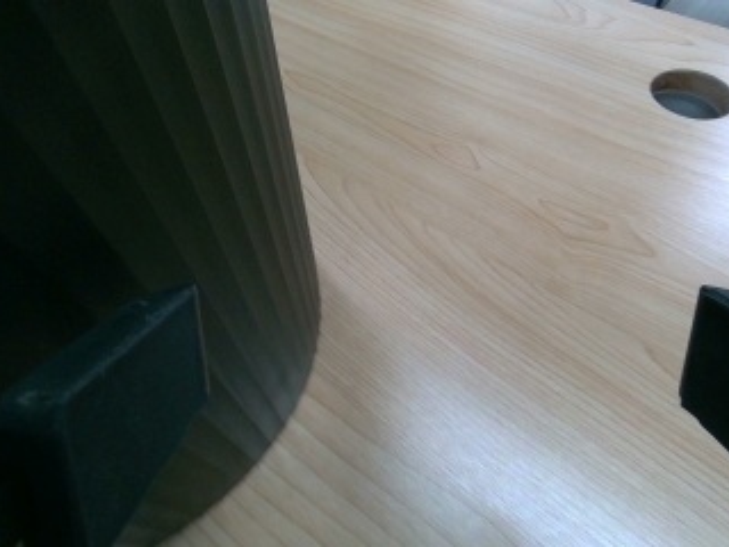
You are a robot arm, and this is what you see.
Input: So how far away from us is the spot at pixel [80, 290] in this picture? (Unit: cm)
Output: around 8.6 cm
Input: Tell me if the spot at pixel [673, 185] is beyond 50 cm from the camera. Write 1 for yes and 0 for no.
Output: 0
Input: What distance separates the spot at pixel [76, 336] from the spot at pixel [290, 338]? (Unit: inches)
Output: around 3.7 in
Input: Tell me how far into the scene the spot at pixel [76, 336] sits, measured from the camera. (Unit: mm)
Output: around 89 mm
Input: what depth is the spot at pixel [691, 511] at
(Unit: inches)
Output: around 6.6 in
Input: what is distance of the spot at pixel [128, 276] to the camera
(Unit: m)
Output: around 0.092 m
